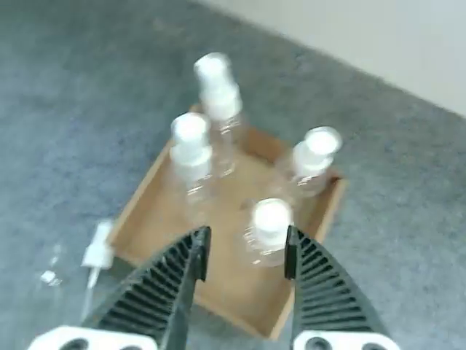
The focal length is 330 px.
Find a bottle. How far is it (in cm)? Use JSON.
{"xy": [191, 149], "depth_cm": 18.7}
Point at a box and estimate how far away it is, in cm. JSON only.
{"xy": [251, 295], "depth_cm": 29.2}
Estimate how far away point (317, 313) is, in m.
0.084
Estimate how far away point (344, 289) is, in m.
0.091
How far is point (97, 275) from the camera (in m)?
0.287
